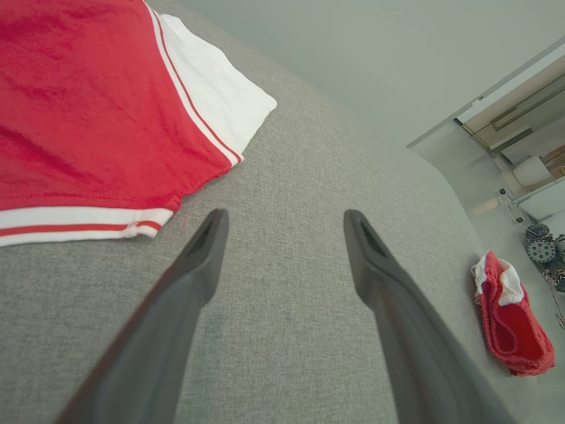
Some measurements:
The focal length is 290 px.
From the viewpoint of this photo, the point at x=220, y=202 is 18.5 cm away.
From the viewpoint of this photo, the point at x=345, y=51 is 63.4 cm away.
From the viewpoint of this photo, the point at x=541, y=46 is 65.4 cm away.
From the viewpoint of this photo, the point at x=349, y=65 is 66.4 cm away.
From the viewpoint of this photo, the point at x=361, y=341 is 22.0 cm away.
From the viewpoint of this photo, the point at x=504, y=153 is 367.3 cm away.
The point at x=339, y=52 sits 63.3 cm from the camera.
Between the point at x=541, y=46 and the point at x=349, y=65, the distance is 46.2 cm.
